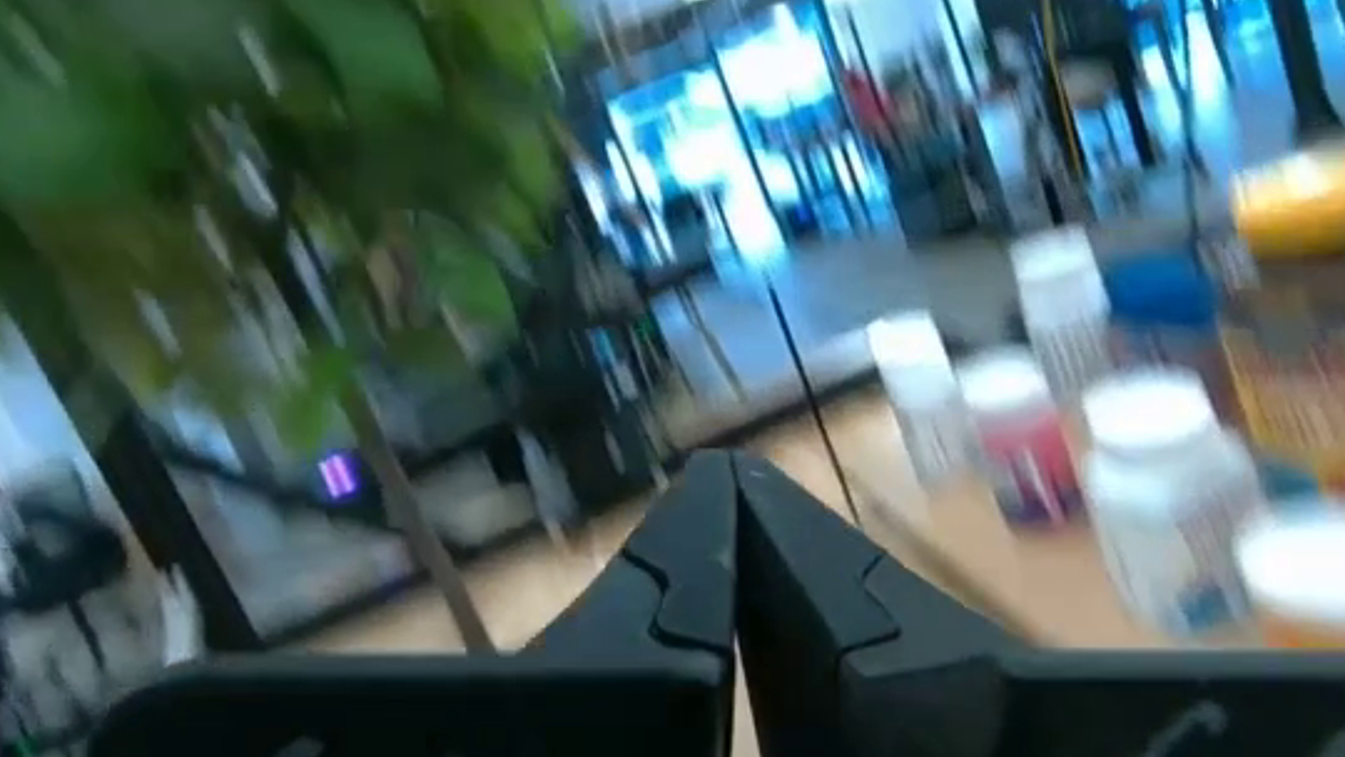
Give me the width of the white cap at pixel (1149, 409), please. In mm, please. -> 30 mm
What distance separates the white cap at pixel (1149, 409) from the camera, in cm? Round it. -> 28 cm
